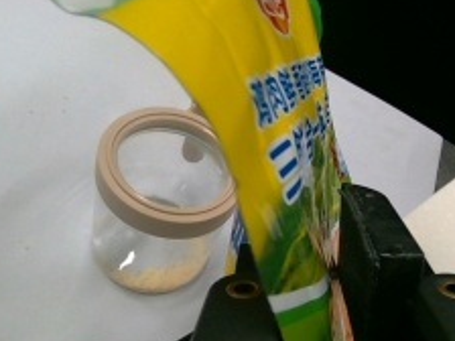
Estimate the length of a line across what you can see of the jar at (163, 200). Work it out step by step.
Physical size ≈ 11.9 cm
Endpoints: (159, 294), (169, 107)
Size in the image = sqrt((169 - 159)^2 + (294 - 107)^2) = 187 px
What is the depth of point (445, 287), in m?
0.07
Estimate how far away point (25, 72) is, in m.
0.35
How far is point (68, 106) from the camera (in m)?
0.35
